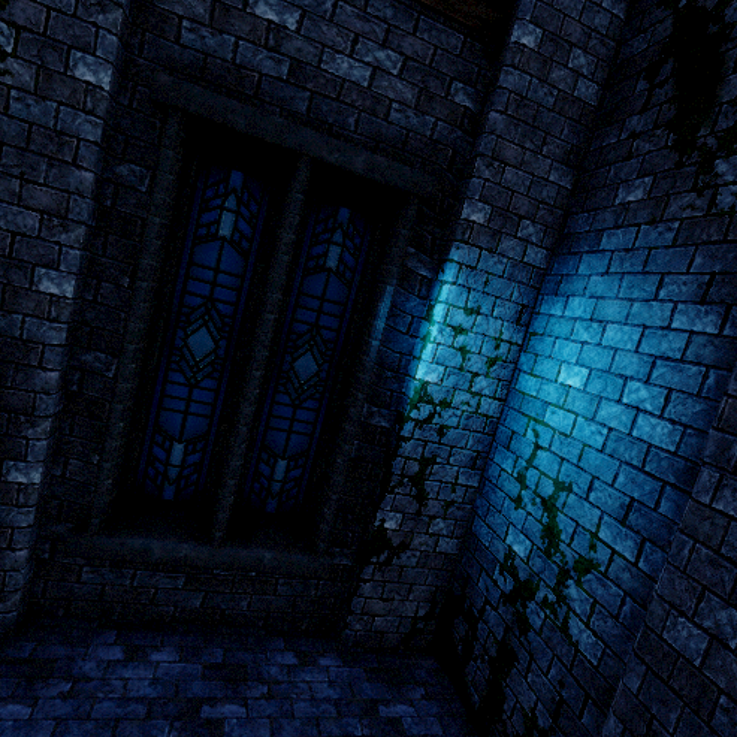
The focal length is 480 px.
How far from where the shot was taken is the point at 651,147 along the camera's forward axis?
378 cm

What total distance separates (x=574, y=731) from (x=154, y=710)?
3077 mm

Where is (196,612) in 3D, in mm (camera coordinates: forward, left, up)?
(4577, 1652, -2358)

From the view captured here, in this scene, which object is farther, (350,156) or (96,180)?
(350,156)

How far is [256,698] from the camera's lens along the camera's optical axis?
3.92 metres

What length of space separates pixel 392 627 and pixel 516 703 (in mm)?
1432

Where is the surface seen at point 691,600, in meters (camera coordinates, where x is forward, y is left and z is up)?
(2.36, -1.65, -1.19)

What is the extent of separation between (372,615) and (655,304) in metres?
3.81

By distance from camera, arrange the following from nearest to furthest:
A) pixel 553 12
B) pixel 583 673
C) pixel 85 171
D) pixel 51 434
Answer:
pixel 583 673, pixel 85 171, pixel 51 434, pixel 553 12

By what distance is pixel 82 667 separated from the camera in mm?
3821

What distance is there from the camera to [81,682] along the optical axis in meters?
3.68

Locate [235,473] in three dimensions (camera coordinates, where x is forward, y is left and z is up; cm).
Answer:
(431, 119, -95)

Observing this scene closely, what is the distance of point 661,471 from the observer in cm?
302

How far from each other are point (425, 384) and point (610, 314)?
1.65m

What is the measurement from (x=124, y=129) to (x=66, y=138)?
0.46 metres

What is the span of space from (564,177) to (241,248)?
120 inches

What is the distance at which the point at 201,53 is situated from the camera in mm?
3805

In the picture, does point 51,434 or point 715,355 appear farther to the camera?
point 51,434

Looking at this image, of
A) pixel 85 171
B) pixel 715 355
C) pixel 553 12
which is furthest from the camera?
pixel 553 12

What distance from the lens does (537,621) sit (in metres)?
3.74

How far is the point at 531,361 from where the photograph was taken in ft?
15.1

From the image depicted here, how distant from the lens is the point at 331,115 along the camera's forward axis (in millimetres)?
4108

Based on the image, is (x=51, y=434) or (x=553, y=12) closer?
(x=51, y=434)
